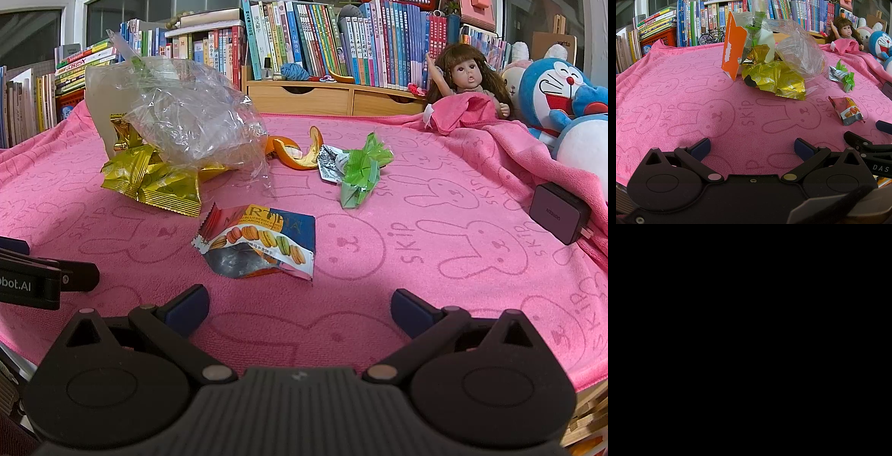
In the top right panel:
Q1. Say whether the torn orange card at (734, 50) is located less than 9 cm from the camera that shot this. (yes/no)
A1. No.

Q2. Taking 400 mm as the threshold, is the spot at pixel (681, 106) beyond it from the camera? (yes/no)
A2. No.

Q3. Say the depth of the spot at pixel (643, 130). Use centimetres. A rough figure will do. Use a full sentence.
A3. The spot at pixel (643, 130) sits 16 cm from the camera.

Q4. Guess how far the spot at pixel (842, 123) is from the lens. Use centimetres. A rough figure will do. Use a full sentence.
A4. The depth of the spot at pixel (842, 123) is 17 cm.

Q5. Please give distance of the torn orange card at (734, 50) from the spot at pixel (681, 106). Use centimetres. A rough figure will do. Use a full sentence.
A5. Measured point to point, the torn orange card at (734, 50) and the spot at pixel (681, 106) are 13 cm apart.

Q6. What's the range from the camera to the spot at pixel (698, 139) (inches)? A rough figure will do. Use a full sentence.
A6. In camera coordinates, the spot at pixel (698, 139) has a depth of 6 in.

